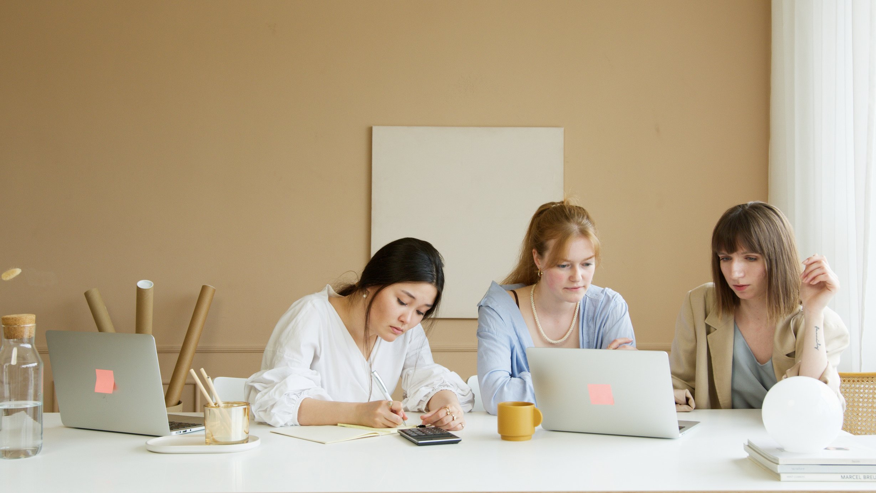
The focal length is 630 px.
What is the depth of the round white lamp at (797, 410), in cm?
110.9
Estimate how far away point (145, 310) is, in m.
2.951
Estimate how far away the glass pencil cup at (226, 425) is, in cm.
127.1
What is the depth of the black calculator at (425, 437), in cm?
135.2
